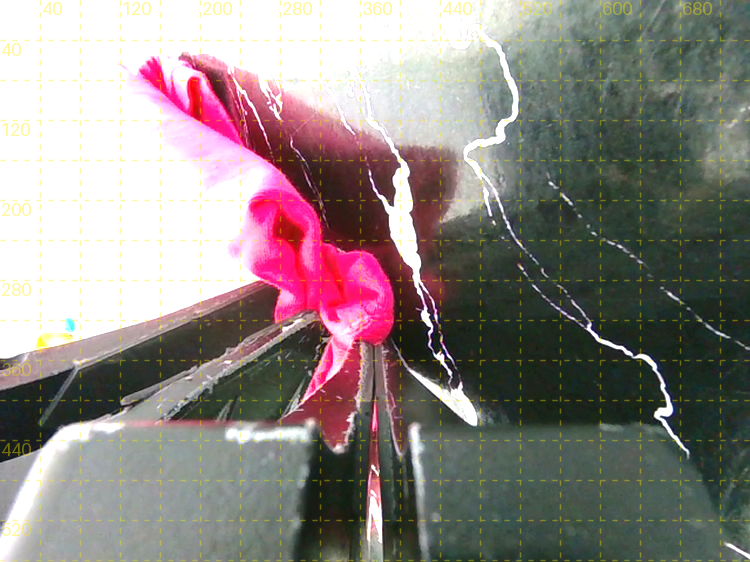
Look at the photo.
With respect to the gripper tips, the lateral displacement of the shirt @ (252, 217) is 3.5 centimetres left.
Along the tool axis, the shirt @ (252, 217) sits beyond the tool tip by 1.9 centimetres.
